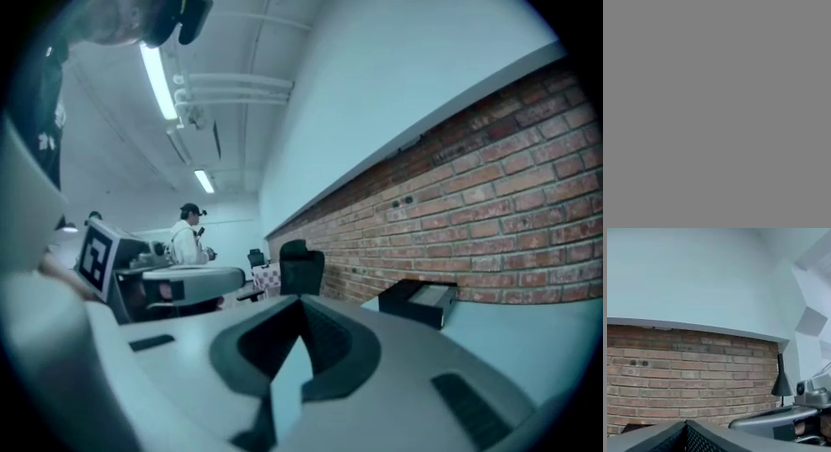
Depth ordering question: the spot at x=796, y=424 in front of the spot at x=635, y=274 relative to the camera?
Yes
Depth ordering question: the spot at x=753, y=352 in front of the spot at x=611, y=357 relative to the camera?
No
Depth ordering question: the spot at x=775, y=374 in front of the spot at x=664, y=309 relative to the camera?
No
